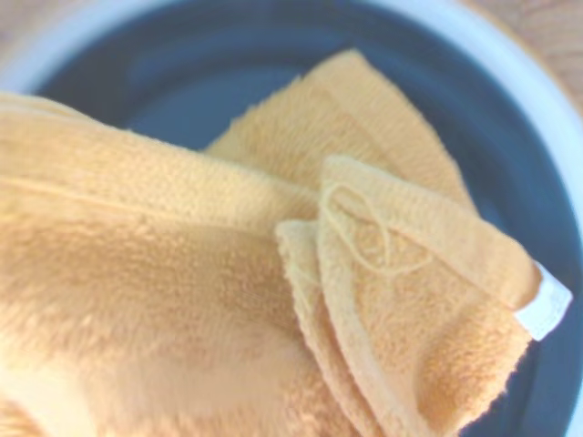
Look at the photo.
1. Find the distance between the surface at column 300, row 24 and the camera.
a) 21 cm b) 44 cm c) 90 cm
a
2. How far is the surface at column 107, row 110 from me, looking through this camera?
a) 5 cm b) 21 cm c) 3 cm d) 10 cm
b
3. The surface at column 291, row 55 — depth?
a) 21 cm b) 36 cm c) 13 cm d) 8 cm
a
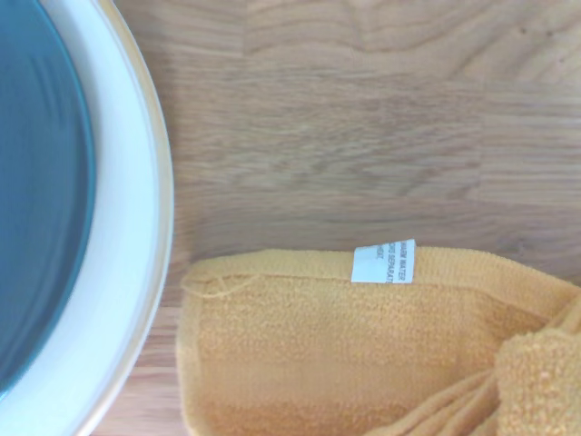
4. Find the distance between the surface at column 57, row 54 and the camera.
a) 10 cm b) 20 cm
b
5. How far is the surface at column 75, row 242 from me, looking through this camera?
a) 20 cm b) 88 cm c) 184 cm d) 42 cm
a
6. The surface at column 380, row 335 — depth?
a) 14 cm b) 22 cm
b
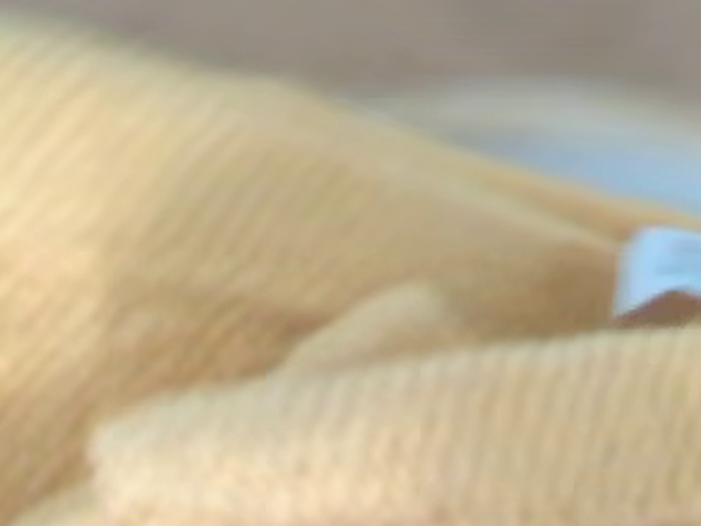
7. Find the distance between the surface at column 284, row 8 and the camera.
a) 9 cm b) 19 cm c) 13 cm
b
8. How far is the surface at column 421, row 63 from me, looking through this camera?
a) 36 cm b) 19 cm
b
9. The surface at column 694, row 85 — depth?
a) 19 cm b) 10 cm
a
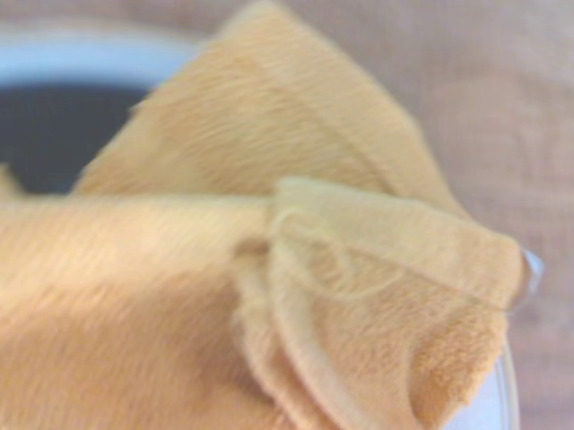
10. Find the distance between the surface at column 551, row 334 and the camera.
a) 3 cm b) 20 cm c) 11 cm d) 6 cm
b
11. How far is the surface at column 52, row 23 from me, looking through this camera?
a) 35 cm b) 18 cm c) 9 cm
b
12. The surface at column 560, row 380 — depth?
a) 20 cm b) 10 cm c) 2 cm d) 5 cm
a
